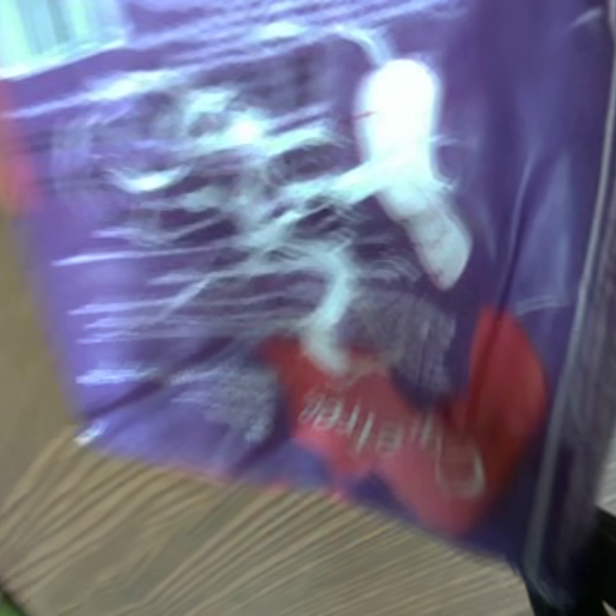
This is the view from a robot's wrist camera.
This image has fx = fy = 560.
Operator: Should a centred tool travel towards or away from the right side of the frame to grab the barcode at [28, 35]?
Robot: away from
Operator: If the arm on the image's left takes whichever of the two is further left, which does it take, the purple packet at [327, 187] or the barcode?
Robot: the barcode
